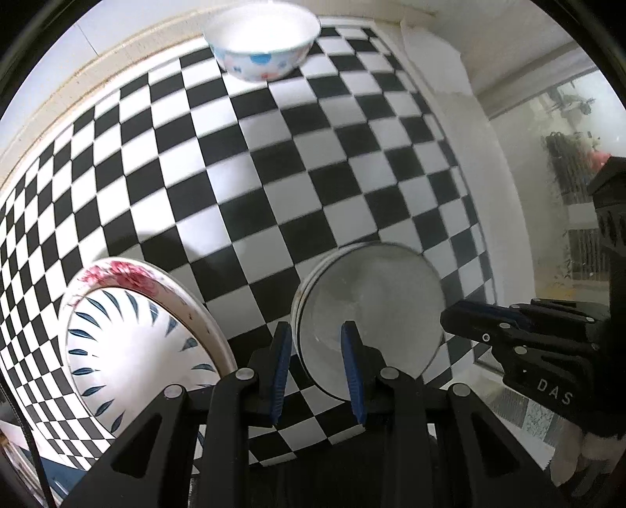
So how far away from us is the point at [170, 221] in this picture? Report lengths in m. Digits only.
0.191

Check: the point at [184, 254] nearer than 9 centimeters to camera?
no

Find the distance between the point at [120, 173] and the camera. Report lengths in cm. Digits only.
17.6

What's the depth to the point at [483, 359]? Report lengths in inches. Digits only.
24.4

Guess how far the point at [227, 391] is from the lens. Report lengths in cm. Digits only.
6.5

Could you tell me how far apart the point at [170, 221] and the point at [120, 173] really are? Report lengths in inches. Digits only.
3.6

